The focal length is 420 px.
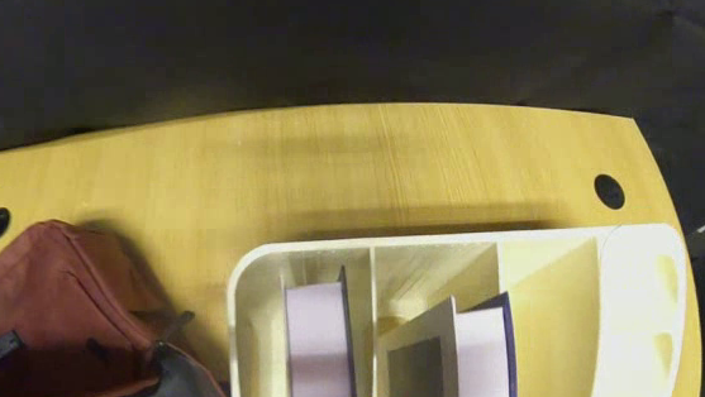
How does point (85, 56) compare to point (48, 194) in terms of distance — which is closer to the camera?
point (85, 56)

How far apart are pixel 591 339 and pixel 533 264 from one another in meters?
0.09

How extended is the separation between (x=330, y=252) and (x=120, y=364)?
8.74 inches

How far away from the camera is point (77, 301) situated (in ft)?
0.93

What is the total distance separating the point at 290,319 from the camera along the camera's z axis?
164 mm

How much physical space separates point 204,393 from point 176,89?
335 millimetres

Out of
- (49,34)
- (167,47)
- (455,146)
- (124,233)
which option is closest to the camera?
(49,34)

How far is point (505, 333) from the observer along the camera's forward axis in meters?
0.17

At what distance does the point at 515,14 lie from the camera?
288mm

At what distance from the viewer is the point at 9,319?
0.891ft

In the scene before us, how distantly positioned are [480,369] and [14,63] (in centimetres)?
40.1

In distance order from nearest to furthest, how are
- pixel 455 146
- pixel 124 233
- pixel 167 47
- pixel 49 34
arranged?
pixel 49 34 → pixel 167 47 → pixel 124 233 → pixel 455 146

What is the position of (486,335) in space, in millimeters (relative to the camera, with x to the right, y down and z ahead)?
(64, 67, 169)

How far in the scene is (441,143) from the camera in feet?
1.67

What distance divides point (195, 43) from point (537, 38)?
310 millimetres

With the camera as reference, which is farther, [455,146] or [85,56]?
[455,146]

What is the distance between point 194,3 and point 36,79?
16.3 centimetres

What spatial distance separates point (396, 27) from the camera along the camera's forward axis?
31.8 centimetres

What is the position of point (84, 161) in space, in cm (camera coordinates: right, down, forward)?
(-34.9, -6.8, 45.4)

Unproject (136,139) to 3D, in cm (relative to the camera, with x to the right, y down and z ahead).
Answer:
(-27.7, -9.6, 47.5)

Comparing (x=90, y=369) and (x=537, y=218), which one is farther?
(x=537, y=218)

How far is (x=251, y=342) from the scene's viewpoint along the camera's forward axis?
0.26 metres

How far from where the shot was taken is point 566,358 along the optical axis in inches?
10.58
